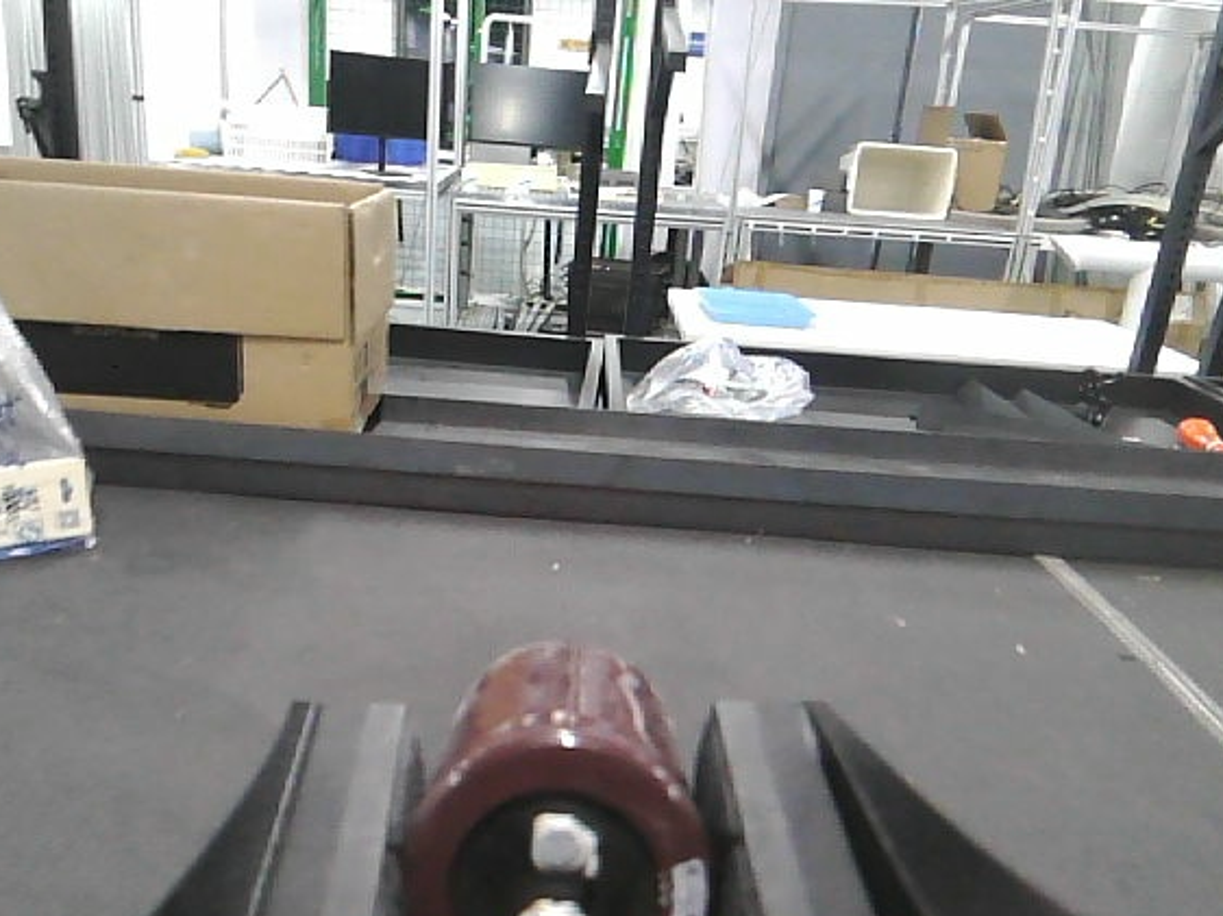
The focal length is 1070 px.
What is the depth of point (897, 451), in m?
1.268
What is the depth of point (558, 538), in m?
1.011
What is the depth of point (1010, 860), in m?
0.605
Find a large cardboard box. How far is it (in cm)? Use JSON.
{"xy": [268, 260], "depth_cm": 100.2}
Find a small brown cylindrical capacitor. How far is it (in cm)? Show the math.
Position in the image: (560, 882)
Edge pixels: (408, 839), (706, 839)
Apparent size = 706 - 408 = 298 px
Real size ≈ 2.8 cm
Distance = focal length × real size / apparent size = 1070 × 2.8 / 298 = 10.1 cm
